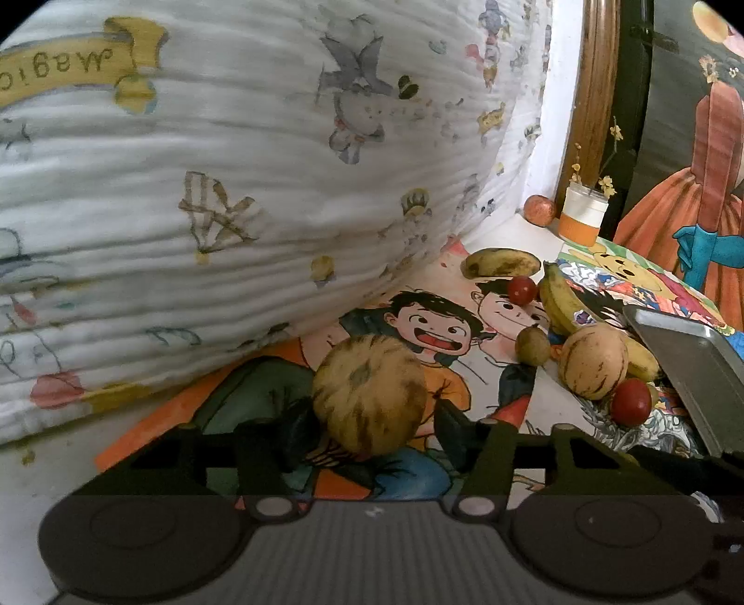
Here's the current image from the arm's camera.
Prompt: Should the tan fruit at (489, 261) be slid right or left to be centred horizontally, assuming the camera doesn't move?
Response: Left.

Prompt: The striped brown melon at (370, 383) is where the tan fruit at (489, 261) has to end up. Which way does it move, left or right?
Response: Left.

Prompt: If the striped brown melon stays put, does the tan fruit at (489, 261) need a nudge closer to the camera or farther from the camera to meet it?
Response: Closer.

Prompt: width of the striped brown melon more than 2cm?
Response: Yes.

